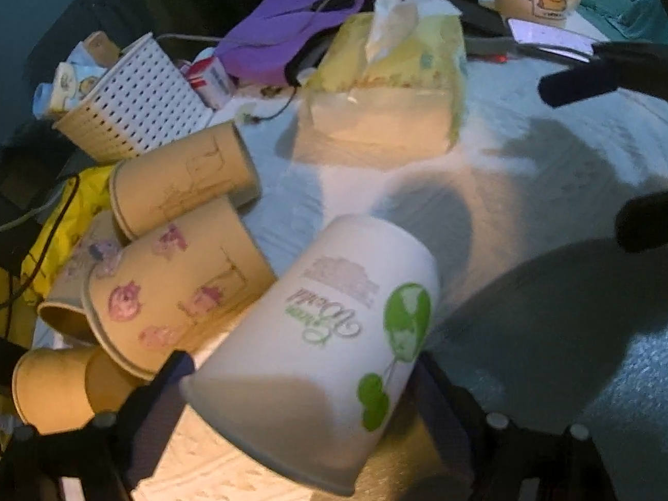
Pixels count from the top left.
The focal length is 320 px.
Q1. How far should the jaws open to grab the white paper cup at x=304, y=385? No need to be exact.
A1. Approximately 56 millimeters.

Q2. How much distance separates the camera from the white paper cup at x=304, y=385? No need to be exact.
A2. It's about 79 millimeters away.

